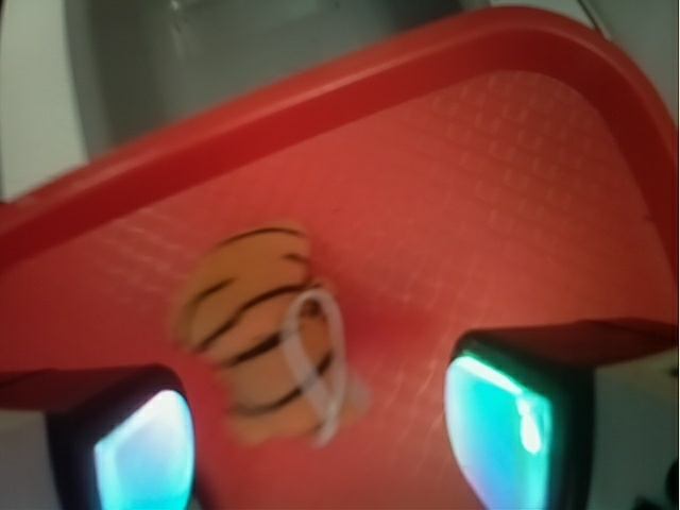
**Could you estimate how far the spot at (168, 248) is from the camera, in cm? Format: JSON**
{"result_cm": 11.9}

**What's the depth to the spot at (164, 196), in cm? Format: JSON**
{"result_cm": 12.0}

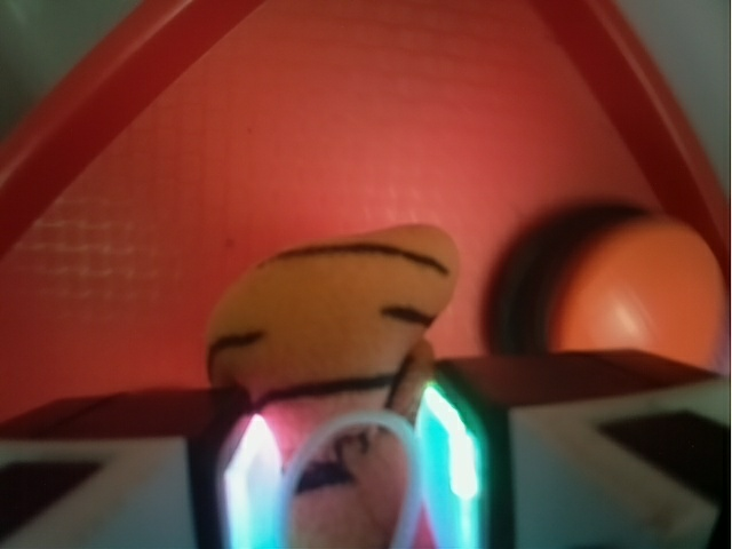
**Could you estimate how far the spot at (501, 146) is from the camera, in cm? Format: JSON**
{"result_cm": 13.0}

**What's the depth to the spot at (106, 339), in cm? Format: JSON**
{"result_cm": 12.1}

